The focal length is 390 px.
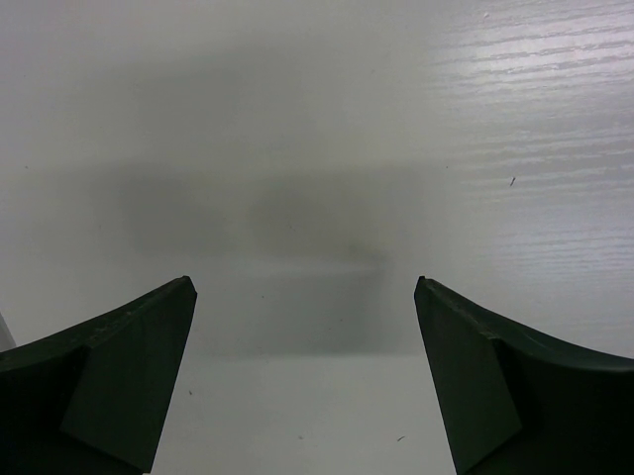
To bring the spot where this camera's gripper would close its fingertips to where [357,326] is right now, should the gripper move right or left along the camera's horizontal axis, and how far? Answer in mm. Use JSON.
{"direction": "right", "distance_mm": 25}

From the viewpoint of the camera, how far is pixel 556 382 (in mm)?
61

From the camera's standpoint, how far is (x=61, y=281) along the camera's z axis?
210 millimetres

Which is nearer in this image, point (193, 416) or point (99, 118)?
point (99, 118)

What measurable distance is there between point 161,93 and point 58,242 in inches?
3.98

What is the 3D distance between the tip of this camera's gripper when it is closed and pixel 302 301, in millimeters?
44

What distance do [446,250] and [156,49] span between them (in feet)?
0.490

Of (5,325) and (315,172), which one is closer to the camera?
(315,172)

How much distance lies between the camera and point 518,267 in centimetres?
16.8

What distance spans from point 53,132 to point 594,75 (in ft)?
0.745

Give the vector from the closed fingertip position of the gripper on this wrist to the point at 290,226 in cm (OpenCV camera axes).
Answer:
(-0.7, -2.4, 2.9)

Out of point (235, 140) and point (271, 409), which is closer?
point (235, 140)

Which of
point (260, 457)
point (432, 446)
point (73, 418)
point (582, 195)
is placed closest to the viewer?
point (73, 418)

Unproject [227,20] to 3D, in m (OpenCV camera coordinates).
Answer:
(-0.037, -0.085, 0.151)

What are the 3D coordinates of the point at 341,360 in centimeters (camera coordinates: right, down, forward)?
(1.1, 6.4, 20.1)

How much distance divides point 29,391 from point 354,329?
14.4cm

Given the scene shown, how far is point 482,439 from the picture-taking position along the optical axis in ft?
0.294

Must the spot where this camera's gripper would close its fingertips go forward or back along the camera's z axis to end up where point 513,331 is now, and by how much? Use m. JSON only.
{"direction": "back", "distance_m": 0.060}

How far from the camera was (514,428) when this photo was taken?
0.075 metres

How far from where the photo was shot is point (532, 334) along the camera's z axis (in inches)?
3.48

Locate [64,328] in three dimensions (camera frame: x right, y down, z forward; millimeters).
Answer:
(-148, 52, 222)

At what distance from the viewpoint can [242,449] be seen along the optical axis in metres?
0.236

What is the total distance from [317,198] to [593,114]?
11.1 cm

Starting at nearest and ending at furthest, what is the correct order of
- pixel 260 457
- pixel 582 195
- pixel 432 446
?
pixel 582 195
pixel 432 446
pixel 260 457

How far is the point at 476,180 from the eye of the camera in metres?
0.158

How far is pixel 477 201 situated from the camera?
0.161m

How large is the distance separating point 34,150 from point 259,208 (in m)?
0.113
